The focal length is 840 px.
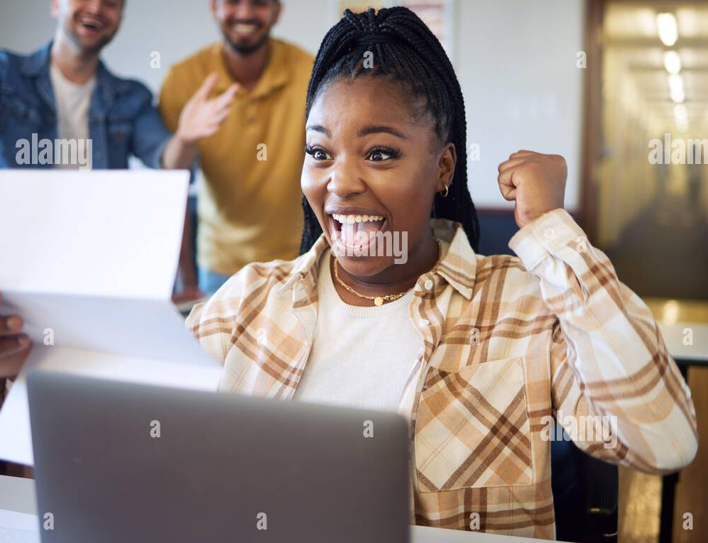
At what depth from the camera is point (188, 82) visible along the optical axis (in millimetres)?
2993

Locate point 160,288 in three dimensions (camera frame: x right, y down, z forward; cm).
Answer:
(-22, 2, 97)

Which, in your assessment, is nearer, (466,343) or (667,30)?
(466,343)

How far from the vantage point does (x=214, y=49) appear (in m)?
3.03

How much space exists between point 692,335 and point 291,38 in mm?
3399

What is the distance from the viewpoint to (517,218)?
1.08m

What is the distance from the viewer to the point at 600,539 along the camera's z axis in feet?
4.46

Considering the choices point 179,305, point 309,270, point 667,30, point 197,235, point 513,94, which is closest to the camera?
point 309,270

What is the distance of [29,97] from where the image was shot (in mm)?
2558

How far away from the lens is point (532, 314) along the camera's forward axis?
3.75 ft

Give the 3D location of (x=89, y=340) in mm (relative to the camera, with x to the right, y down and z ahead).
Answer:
(-331, 86, 1057)

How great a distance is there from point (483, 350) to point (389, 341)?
0.44ft

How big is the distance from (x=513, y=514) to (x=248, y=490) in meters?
0.57

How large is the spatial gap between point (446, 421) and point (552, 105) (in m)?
3.73

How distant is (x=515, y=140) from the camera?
4.63m

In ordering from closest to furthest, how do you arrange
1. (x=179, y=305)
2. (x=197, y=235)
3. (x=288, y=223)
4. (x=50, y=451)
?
1. (x=50, y=451)
2. (x=179, y=305)
3. (x=288, y=223)
4. (x=197, y=235)

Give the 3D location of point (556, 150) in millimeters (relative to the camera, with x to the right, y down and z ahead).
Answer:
(1110, -666, 4595)

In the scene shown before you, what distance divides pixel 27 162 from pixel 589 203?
307 centimetres

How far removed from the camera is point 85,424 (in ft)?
2.17

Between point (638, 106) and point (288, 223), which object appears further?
point (638, 106)

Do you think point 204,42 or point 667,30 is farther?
point 667,30

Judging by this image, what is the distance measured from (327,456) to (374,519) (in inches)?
2.3

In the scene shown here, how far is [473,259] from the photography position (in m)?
1.22
